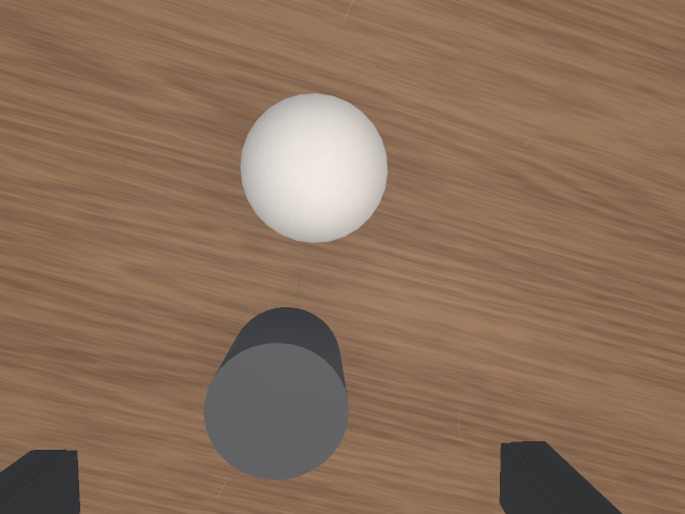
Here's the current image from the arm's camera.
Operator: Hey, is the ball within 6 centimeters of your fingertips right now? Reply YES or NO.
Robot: NO
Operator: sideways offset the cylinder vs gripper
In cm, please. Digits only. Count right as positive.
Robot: -0.7
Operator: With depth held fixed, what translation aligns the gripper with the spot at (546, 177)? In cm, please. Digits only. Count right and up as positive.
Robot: [+10.2, +8.2]
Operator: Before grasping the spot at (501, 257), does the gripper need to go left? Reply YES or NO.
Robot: NO
